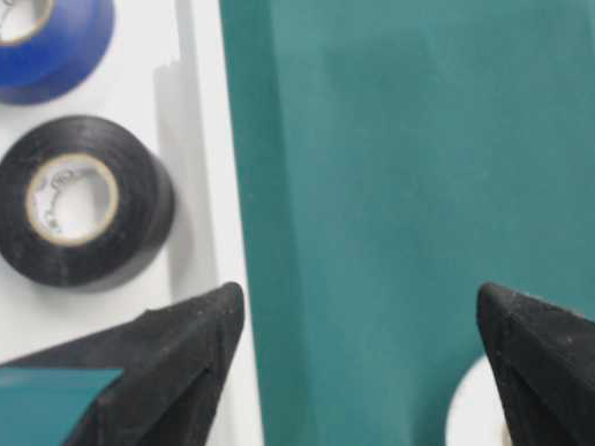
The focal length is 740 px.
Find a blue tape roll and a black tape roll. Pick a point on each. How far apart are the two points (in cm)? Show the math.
Blue tape roll: pixel (30, 69), depth ≈ 30.6 cm
Black tape roll: pixel (30, 181), depth ≈ 29.4 cm
Difference in the image plane ≈ 4.8 cm
Depth difference = 30.6 - 29.4 = 1.2 cm
Total distance = sqrt(difference in the image plane^2 + depth difference^2) = sqrt(4.8^2 + 1.2^2) = 4.9 cm
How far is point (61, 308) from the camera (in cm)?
30.5
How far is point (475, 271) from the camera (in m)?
0.29
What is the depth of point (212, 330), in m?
0.14
